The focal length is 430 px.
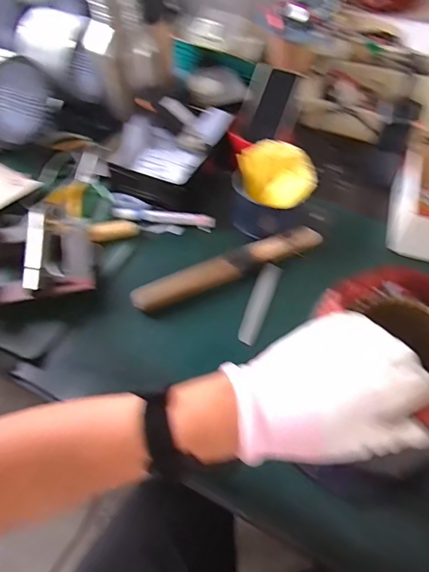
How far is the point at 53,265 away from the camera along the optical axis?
0.583m

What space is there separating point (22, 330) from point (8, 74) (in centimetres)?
43.0

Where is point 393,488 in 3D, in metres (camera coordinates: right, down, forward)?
(0.178, 0.201, 0.427)

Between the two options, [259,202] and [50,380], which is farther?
[259,202]

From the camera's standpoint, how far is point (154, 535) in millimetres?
551

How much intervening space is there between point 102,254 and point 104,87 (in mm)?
333

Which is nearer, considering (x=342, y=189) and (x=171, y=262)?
(x=171, y=262)

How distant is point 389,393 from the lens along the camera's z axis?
0.286 m

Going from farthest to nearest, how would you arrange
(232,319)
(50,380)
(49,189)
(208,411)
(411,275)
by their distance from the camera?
(49,189) > (232,319) > (50,380) > (411,275) > (208,411)

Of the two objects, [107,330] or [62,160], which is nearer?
[107,330]

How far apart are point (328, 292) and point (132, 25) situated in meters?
0.583

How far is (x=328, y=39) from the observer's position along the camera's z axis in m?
0.779

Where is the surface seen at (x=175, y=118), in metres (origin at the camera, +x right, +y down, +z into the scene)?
(-0.065, -0.283, 0.707)

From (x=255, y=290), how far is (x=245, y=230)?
11.0cm

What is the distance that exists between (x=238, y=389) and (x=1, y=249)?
16.59 inches

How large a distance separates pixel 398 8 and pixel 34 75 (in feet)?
3.279

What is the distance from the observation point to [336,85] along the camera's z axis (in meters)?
0.788

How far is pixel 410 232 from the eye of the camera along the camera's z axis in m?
0.606

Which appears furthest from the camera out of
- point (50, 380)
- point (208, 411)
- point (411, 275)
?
point (50, 380)

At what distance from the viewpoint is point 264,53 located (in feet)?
2.802

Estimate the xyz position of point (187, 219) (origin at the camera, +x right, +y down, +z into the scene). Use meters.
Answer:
(-0.041, -0.105, 0.659)

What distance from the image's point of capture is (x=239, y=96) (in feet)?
2.702

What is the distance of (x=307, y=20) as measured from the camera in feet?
2.480
